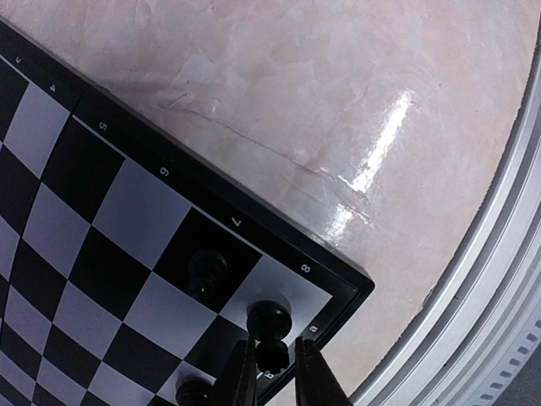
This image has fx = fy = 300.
Taken left-right from the claw, the metal rail seen at (499, 279) is located thirteen centimetres to the right.
Depth-wise, along the approach, the metal rail seen at (499, 279) lies in front of the fingers by four centimetres.
